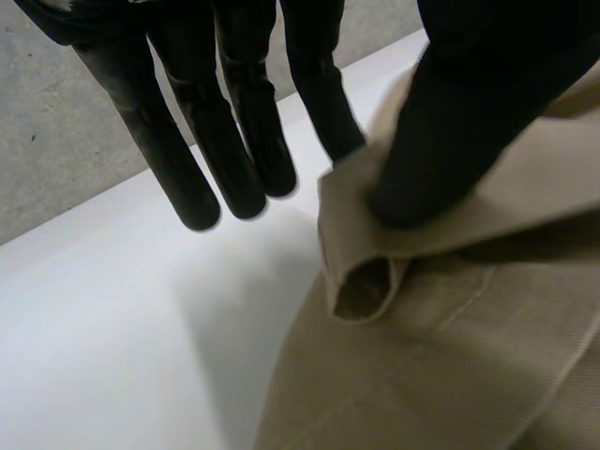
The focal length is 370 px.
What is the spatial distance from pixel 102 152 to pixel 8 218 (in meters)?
0.14

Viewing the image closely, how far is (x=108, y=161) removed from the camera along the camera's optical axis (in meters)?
0.51

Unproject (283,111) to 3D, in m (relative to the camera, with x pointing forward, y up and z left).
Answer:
(0.544, 0.173, 0.026)

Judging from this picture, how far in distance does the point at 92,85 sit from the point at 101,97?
17 millimetres

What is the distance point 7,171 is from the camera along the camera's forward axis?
46.2cm

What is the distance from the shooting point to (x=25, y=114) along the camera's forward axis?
0.45 meters

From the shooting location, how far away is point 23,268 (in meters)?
0.36

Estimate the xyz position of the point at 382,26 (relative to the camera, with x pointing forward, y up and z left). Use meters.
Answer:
(0.649, 0.358, -0.144)

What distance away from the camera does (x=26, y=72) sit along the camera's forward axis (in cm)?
44.2

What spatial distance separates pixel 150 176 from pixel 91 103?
0.12m

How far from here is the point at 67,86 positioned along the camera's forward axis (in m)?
0.47

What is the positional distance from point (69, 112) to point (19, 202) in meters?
0.14

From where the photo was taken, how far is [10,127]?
451 mm

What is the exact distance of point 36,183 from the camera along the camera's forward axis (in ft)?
1.57

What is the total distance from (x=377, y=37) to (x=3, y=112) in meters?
0.57

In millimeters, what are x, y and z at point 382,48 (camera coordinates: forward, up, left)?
(661, 325, -146)

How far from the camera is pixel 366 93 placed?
1.456 ft

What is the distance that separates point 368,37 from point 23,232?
24.33 inches
